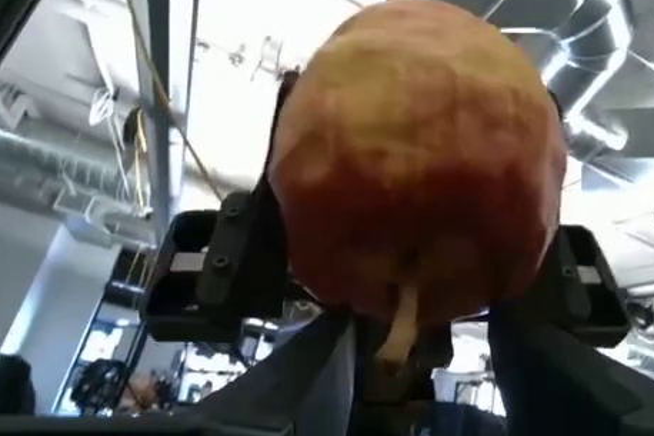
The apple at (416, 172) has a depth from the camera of 8.7 cm.
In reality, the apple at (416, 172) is 6.6 cm wide.
